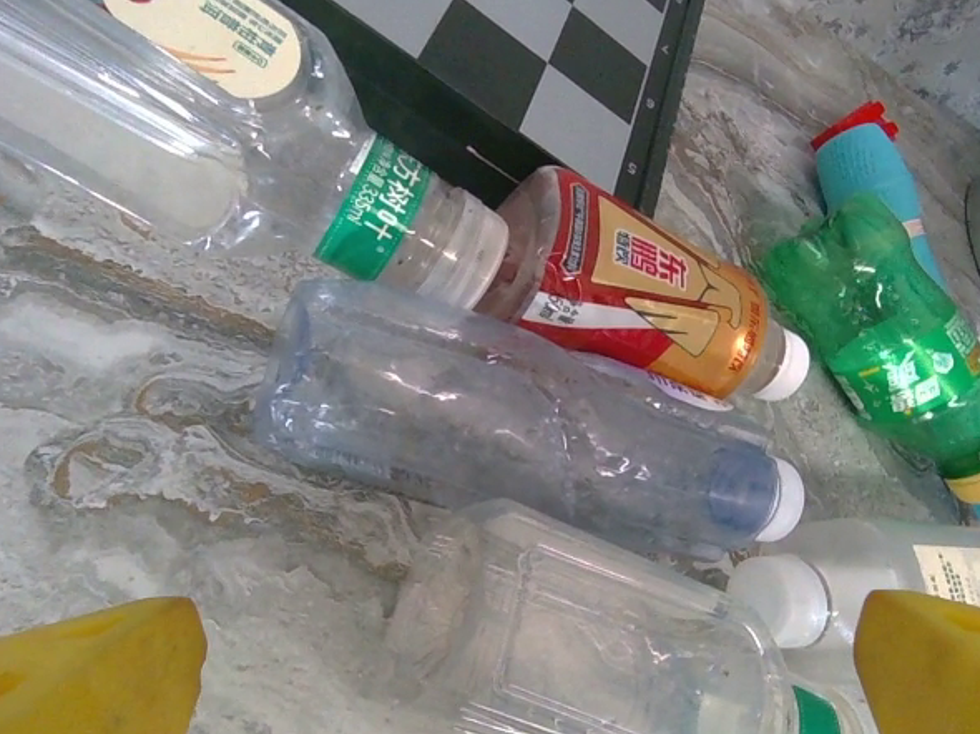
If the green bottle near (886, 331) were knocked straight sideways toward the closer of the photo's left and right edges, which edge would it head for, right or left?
right

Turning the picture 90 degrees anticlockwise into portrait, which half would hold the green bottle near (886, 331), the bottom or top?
top

